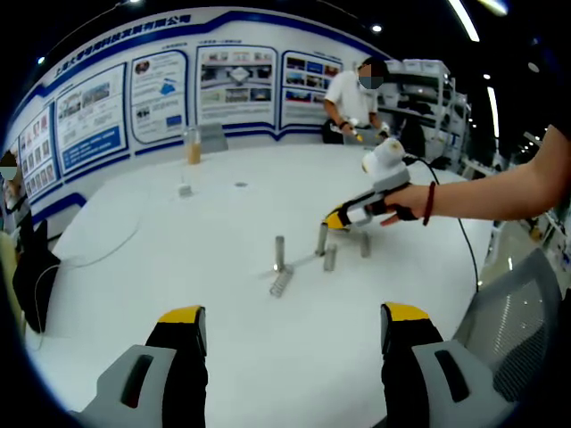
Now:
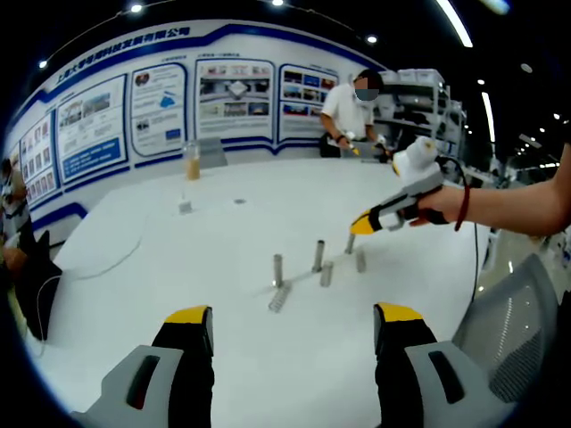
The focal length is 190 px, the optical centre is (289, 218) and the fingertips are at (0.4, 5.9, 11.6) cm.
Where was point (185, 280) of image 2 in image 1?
[183, 266]
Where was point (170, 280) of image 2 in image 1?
[168, 266]
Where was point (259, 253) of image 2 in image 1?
[259, 236]
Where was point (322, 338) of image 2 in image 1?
[325, 326]
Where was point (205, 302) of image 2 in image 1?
[199, 300]
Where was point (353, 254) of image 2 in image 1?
[357, 239]
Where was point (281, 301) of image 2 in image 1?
[282, 286]
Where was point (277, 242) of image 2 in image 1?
[278, 225]
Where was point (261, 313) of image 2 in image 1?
[262, 298]
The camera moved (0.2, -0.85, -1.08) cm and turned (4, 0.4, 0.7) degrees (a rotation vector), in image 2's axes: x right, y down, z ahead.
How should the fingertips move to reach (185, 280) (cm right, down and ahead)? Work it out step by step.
Same point in image 1: (183, 266)
Lens distortion: too large to triangulate
Depth ≈ 27.1 cm
Right of the camera ≈ -17.6 cm
Down from the camera ≈ 10.4 cm
From the fingertips = (right, down, depth) - fingertips = (-17.6, 10.4, 27.1) - (0.4, 5.9, 11.6) = (-18.0, 4.5, 15.5) cm
Would the fingertips close on that exact spot? no
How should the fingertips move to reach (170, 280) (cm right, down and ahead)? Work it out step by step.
Same point in image 1: (168, 266)
Lens distortion: too large to triangulate
Depth ≈ 26.6 cm
Right of the camera ≈ -20.4 cm
Down from the camera ≈ 10.6 cm
From the fingertips = (right, down, depth) - fingertips = (-20.4, 10.6, 26.6) - (0.4, 5.9, 11.6) = (-20.8, 4.7, 15.0) cm
Would the fingertips close on that exact spot? no
